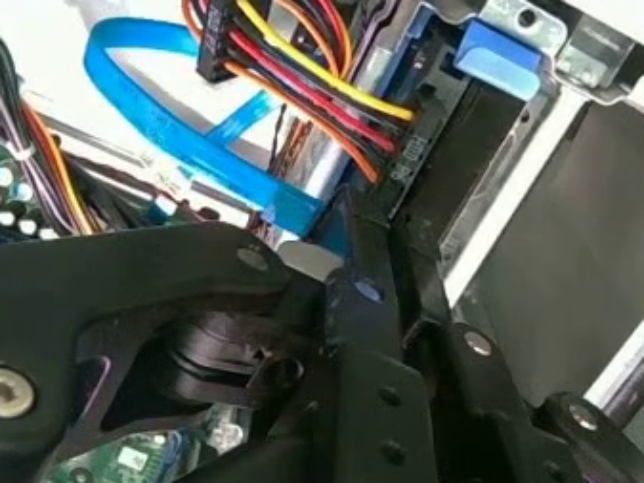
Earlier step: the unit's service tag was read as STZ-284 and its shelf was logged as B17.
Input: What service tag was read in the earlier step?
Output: The service tag was read as STZ-284.
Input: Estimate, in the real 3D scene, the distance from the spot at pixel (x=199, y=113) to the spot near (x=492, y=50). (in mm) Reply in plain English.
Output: 192mm or so.
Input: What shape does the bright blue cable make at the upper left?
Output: A curved loop
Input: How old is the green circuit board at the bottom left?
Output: I can't tell the circuit board's age from the photo.
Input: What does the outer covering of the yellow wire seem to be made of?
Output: Plastic or rubber
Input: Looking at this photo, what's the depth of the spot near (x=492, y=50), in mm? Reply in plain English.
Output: 149mm.
